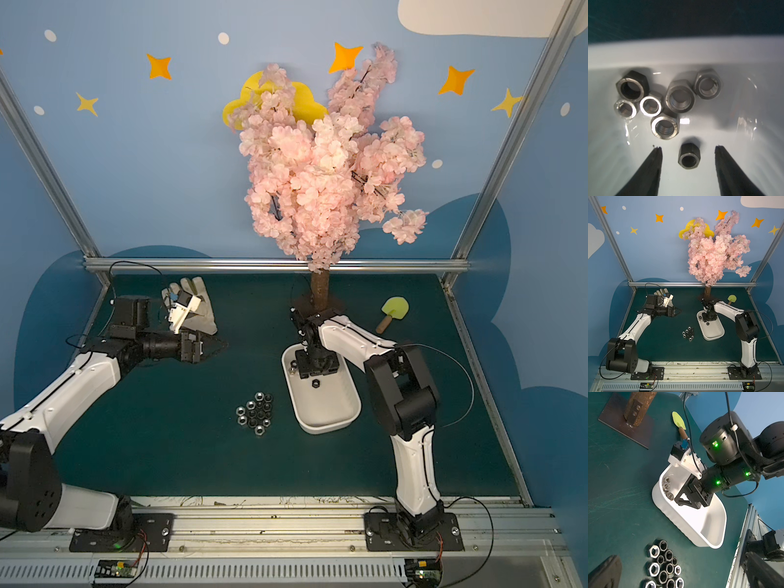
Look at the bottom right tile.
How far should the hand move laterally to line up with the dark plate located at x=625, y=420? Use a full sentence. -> The sideways correction needed to align the end effector with the dark plate located at x=625, y=420 is 16.2 cm left.
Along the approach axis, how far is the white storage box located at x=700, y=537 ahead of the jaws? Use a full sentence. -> Ignoring sideways offset, the white storage box located at x=700, y=537 is ahead of the fingertips along the approach axis by 16.1 cm.
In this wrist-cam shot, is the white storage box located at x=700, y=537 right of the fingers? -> yes
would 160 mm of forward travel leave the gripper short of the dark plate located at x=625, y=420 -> yes
